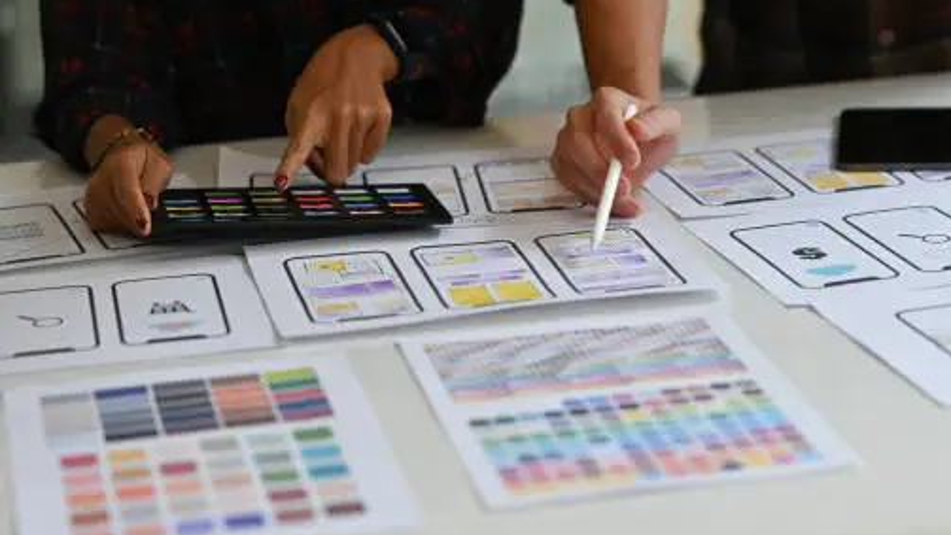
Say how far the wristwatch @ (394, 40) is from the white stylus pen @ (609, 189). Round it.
0.3 m
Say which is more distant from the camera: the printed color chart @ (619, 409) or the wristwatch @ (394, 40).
the wristwatch
